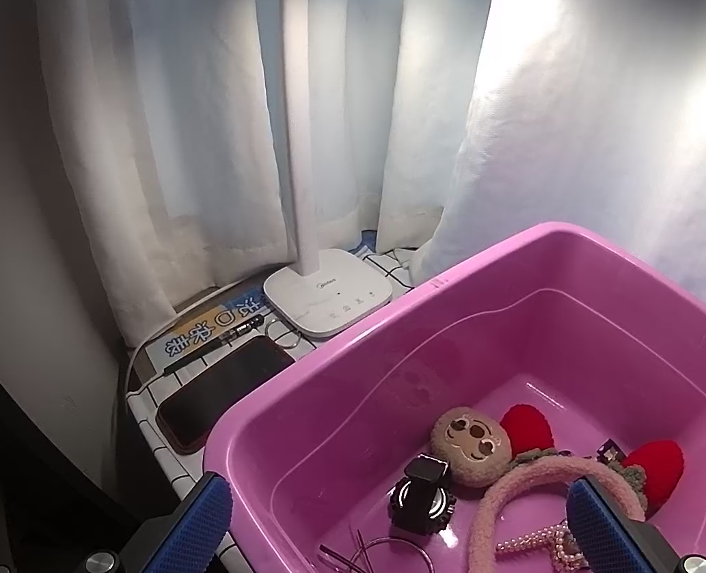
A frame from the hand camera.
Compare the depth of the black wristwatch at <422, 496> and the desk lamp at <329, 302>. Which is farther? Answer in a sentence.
Between the black wristwatch at <422, 496> and the desk lamp at <329, 302>, the greater distance from the camera belongs to the desk lamp.

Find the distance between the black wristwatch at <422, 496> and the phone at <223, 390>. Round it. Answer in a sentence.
A string stretched from the black wristwatch at <422, 496> to the phone at <223, 390> would measure 25 cm.

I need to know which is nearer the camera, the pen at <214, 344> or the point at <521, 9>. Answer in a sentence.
Of the pen at <214, 344> and the point at <521, 9>, the shallower in depth is the point at <521, 9>.

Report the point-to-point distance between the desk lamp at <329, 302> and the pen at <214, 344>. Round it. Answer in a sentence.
The actual distance between the desk lamp at <329, 302> and the pen at <214, 344> is close to 15 cm.

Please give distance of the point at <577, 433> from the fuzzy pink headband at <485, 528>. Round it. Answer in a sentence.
The distance separating the point at <577, 433> and the fuzzy pink headband at <485, 528> is roughly 15 cm.

